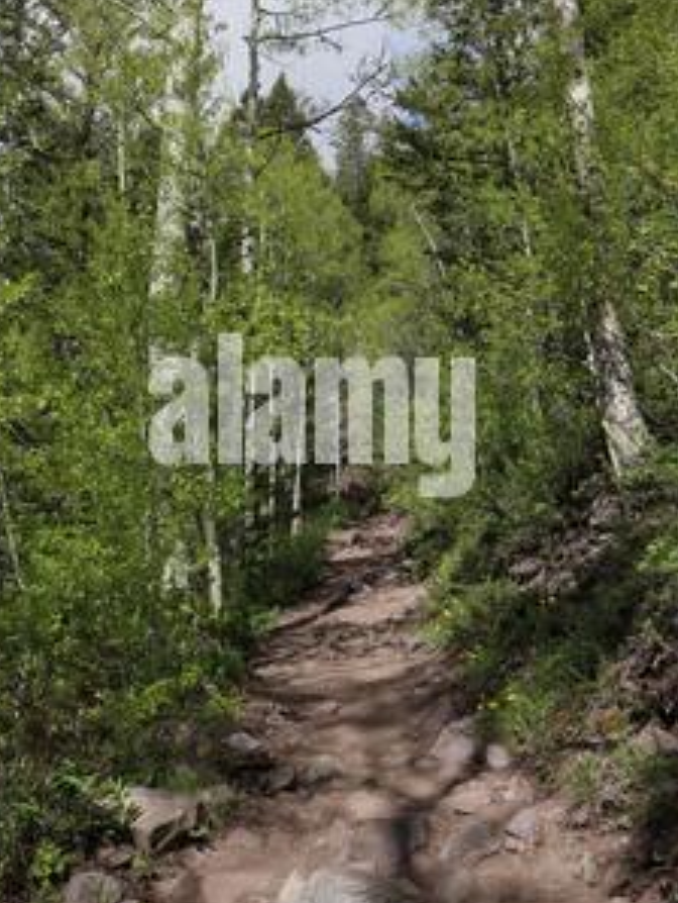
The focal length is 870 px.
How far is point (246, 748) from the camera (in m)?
6.305
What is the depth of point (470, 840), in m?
4.965
